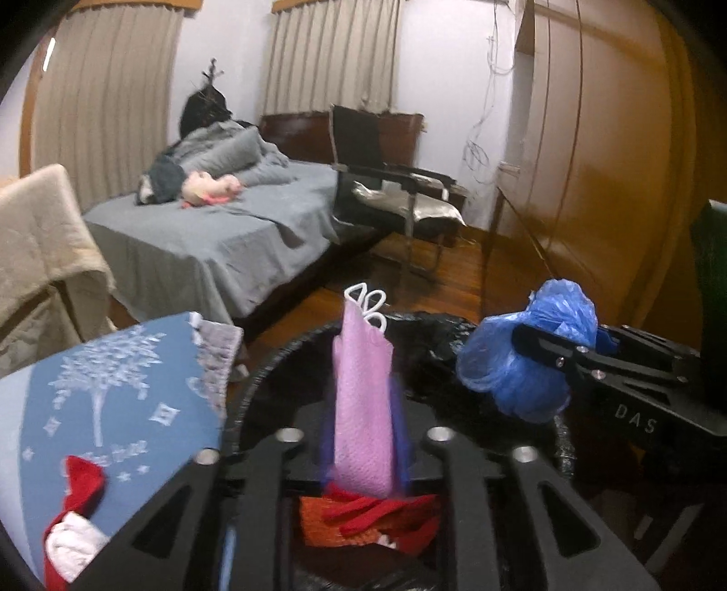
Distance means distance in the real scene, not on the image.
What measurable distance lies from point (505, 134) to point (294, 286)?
2085 millimetres

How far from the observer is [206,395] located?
0.891 feet

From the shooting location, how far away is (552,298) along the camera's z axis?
0.142m

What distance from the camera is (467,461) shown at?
0.065 m

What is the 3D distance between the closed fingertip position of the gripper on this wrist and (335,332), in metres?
0.208

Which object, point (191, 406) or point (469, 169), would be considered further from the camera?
point (469, 169)

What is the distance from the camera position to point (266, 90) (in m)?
2.137

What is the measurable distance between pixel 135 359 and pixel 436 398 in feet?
1.318

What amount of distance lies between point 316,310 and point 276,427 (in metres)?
0.999

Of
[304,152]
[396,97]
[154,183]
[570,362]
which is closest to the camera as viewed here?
[570,362]

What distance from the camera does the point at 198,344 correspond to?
1.111 ft

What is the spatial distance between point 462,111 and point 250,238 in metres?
2.085

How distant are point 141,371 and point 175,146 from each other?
1.787 meters

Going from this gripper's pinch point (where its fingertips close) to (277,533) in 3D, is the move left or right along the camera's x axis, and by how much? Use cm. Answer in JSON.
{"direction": "left", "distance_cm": 1.8}

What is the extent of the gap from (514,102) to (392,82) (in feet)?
3.435

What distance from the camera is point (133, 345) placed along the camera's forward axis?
28.1 centimetres

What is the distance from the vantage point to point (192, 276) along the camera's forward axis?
68.2cm

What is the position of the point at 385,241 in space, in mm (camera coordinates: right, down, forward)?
(166, -514, 2043)

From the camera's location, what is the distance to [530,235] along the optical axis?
692mm

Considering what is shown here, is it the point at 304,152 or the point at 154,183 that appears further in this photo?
the point at 304,152

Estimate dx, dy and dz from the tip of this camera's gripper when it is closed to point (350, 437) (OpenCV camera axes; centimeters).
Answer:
(-0.4, 0.3, -5.4)

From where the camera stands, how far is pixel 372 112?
2.005 metres

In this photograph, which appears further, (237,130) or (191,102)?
(191,102)

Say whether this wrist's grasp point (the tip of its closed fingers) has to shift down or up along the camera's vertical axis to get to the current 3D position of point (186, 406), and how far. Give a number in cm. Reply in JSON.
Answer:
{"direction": "down", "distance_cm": 6.5}

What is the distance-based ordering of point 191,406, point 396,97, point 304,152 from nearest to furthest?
point 191,406 < point 396,97 < point 304,152

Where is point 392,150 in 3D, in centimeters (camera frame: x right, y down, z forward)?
(24.6, -135.4, 209.0)

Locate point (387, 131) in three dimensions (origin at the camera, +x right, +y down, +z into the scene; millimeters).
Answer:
(205, -1526, 2032)
